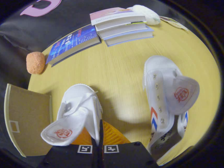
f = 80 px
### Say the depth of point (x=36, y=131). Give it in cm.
Somewhere near 13.7 cm.

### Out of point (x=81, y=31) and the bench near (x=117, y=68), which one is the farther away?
Point (x=81, y=31) is farther.

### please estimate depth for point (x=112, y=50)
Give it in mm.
Close to 242 mm.

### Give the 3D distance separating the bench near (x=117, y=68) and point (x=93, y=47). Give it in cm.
Around 14.1 cm.

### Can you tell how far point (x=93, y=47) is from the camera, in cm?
Approximately 27.1 cm.

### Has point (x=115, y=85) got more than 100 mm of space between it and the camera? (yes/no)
yes

